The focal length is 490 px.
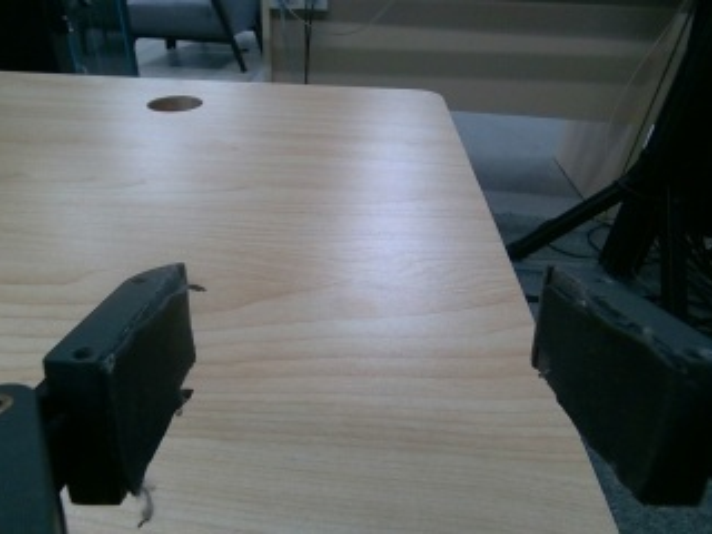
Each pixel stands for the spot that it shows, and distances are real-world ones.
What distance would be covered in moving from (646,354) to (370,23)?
1529mm

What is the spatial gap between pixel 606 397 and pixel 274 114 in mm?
388

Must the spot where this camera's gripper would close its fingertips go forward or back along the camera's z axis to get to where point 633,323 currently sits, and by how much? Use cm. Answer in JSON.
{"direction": "back", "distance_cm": 3.8}

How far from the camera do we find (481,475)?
0.15 m

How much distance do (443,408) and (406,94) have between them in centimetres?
39.0

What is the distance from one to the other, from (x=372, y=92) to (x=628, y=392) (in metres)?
0.47

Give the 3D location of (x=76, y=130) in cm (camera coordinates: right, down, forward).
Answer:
(-21.9, -10.7, 36.4)

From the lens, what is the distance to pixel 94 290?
20.7 cm

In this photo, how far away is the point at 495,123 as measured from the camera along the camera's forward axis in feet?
8.07

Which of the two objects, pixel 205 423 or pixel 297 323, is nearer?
pixel 205 423

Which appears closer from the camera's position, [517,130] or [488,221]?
[488,221]

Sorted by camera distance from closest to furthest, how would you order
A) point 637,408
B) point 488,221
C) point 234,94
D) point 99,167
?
point 637,408, point 488,221, point 99,167, point 234,94

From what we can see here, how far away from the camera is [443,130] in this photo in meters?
0.41

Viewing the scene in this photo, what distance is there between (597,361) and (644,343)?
0.036 feet

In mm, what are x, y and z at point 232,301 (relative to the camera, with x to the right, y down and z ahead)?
(-54, 15, 208)

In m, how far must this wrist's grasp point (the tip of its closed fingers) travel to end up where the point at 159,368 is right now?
0.05

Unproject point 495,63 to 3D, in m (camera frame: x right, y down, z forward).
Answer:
(0.419, -0.618, 1.493)

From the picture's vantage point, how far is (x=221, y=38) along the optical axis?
2.96 metres

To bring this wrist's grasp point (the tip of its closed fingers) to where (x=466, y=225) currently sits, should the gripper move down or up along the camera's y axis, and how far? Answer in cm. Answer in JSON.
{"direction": "up", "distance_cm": 2.9}

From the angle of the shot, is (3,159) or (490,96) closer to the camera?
(3,159)

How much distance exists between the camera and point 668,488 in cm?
6.9

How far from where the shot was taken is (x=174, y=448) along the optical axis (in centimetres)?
14.8

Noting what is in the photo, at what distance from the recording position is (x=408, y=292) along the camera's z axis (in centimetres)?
22.2

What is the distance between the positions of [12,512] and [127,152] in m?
0.33

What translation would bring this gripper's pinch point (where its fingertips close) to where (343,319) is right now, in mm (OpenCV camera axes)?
(-7, 16, 91)

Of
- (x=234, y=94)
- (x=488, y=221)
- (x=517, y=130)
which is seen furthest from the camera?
(x=517, y=130)

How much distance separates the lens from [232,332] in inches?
7.56
